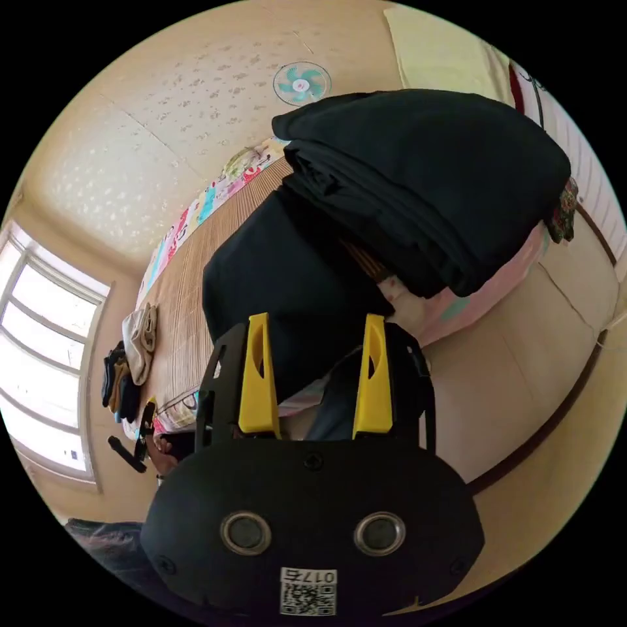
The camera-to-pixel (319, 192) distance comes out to 22 cm.
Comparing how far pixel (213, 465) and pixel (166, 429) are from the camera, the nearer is pixel (213, 465).
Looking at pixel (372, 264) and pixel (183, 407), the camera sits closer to pixel (372, 264).
